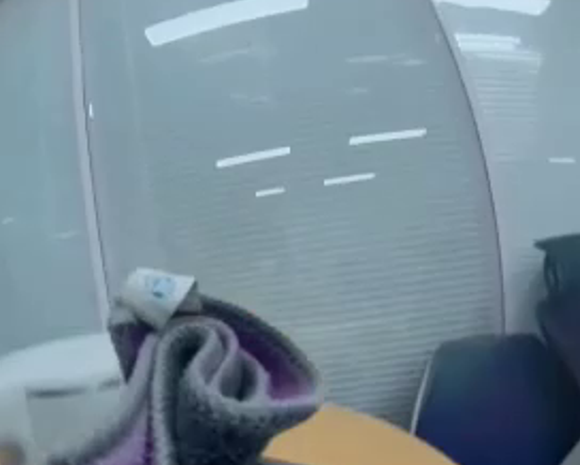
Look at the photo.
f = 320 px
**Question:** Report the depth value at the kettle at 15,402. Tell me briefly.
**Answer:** That's 96 mm.

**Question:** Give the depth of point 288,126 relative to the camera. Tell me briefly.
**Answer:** Its depth is about 838 mm.

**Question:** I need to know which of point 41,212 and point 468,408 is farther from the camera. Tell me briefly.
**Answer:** It would be point 41,212.

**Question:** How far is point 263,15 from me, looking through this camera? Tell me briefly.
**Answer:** 870 mm from the camera.

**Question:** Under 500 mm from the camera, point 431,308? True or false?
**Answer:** false

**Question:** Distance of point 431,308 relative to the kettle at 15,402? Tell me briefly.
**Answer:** Best guess: 870 mm.

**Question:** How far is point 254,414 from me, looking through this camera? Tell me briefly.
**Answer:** Somewhere near 57 mm.

